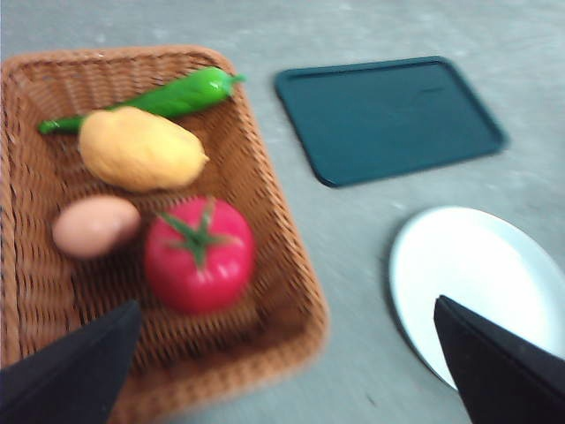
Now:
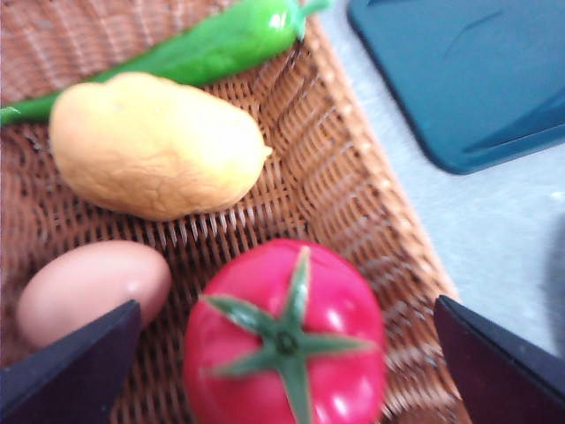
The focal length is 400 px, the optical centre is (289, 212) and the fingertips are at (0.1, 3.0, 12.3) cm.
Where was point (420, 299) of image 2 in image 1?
[280, 238]
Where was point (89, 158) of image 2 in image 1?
[103, 149]
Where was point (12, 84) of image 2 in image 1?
[53, 111]
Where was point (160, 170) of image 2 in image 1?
[140, 158]
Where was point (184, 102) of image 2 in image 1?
[157, 124]
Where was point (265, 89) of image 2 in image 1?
[212, 126]
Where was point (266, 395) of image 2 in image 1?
[184, 260]
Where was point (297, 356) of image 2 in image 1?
[201, 246]
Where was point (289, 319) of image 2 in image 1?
[199, 230]
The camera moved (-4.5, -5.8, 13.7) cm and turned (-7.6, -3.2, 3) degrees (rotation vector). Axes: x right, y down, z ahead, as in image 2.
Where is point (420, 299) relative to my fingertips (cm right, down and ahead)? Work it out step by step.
Same point in image 1: (280, 238)
Lens distortion: small
With the camera's turn undone = (280, 238) rotated by (7.6, 3.2, -3) degrees = (302, 185)
Parallax in x = 302 - 420 = -118 px
Pixels from centre = 302 - 289 = 13 px
Depth = (focal length × move right - pixels from centre × move ahead) / parallax = (400 × (-4.5) - 13 × 13.7) / (-118) = (-1800 - 178.1) / (-118) = -1978.1 / (-118) = 16.8 cm
Right of the camera = (x - centre x) × depth / focal length = (420 - 289) × 16.8 / 400 = 5.5 cm
Down from the camera = (y - centre y) × depth / focal length = (299 - 212) × 16.8 / 400 = 3.7 cm
From the fingertips = (right, down, depth) - fingertips = (5.5, 3.7, 16.8) - (0.1, 3.0, 12.3) = (5.4, 0.7, 4.5) cm
If I closed now, would that point be between the fingertips? no
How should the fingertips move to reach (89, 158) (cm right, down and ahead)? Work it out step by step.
Same point in image 1: (103, 149)
Lens distortion: small
With the camera's turn undone = (103, 149) rotated by (7.6, 3.2, -3) degrees = (120, 105)
Parallax in y = 105 - 158 = -53 px
Pixels from centre = 105 - 212 = -107 px
Depth = (focal length × move down - pixels from centre × move ahead) / parallax = (400 × (-5.8) - (-107) × 13.7) / (-53) = (-2320 - (-1465.9)) / (-53) = -854.1 / (-53) = 16.1 cm
Right of the camera = (x - centre x) × depth / focal length = (89 - 289) × 16.1 / 400 = -8.1 cm
Down from the camera = (y - centre y) × depth / focal length = (158 - 212) × 16.1 / 400 = -2.2 cm
From the fingertips = (right, down, depth) - fingertips = (-8.1, -2.2, 16.1) - (0.1, 3.0, 12.3) = (-8.2, -5.2, 3.8) cm
If I closed now, would that point be between the fingertips? no
